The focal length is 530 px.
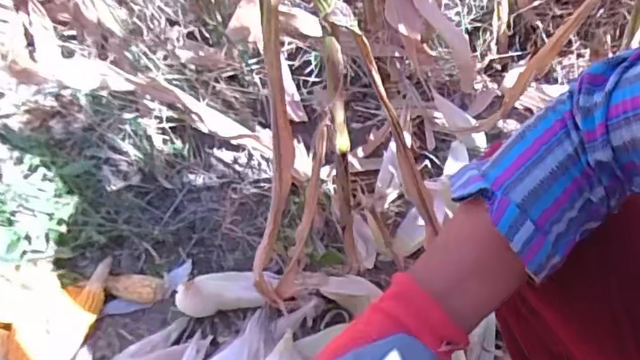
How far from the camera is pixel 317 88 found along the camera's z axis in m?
1.078

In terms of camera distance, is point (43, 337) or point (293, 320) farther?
point (43, 337)

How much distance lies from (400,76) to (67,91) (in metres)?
0.669

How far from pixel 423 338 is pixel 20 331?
894 mm

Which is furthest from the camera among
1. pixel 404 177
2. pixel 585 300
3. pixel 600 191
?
pixel 404 177

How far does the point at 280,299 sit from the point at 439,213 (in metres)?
0.301

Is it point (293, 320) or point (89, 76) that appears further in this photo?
point (89, 76)

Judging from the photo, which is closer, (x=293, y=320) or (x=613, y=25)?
(x=293, y=320)

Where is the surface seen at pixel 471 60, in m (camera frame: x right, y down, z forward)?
(0.336, -0.266, 1.117)

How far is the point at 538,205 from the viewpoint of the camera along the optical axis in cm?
35.7

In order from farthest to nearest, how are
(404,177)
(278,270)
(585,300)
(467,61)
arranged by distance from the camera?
(467,61), (278,270), (404,177), (585,300)

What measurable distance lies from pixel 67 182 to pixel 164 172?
18.0 cm

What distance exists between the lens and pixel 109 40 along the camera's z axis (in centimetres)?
122.4

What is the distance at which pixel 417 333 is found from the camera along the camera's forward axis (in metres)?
0.365

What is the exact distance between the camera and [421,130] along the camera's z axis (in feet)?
3.497

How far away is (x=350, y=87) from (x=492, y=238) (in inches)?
29.37

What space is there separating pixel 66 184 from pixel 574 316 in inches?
38.47

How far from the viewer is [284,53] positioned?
1.148 metres

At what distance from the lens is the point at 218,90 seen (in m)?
1.137

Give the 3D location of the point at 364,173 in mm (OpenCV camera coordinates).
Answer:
(90, -13, 1025)

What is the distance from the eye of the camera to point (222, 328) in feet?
3.145

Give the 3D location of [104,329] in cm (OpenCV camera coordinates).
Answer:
(-36.0, 25.3, 102.1)

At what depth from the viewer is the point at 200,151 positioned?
45.63 inches
